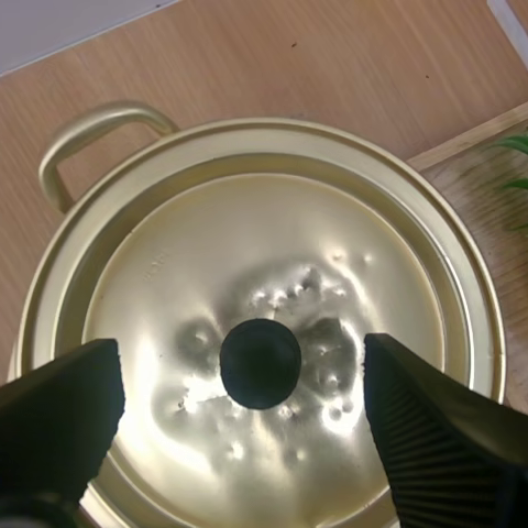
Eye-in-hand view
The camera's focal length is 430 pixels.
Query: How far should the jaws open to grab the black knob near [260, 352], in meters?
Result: Around 0.027 m, I'd say.
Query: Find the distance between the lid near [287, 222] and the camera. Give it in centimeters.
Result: It's 16.4 cm away.
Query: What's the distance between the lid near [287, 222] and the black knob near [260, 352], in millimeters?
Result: It comes to 51 mm.
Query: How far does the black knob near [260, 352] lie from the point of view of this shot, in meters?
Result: The depth is 0.143 m.
